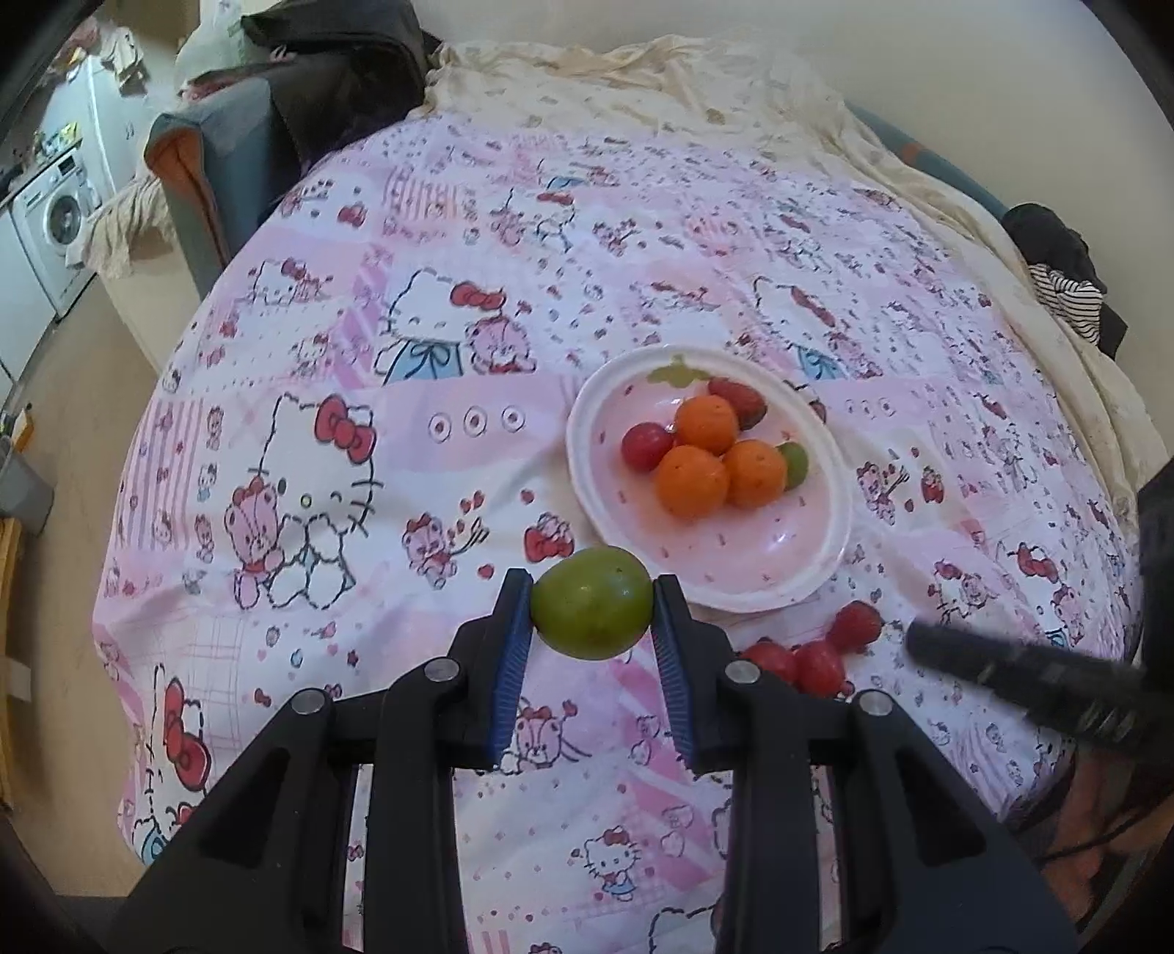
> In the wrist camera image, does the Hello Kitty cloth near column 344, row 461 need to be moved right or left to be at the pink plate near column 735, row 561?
right
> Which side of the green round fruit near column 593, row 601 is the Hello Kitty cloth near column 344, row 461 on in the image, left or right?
left
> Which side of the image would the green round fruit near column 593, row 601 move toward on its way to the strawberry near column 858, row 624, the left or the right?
right
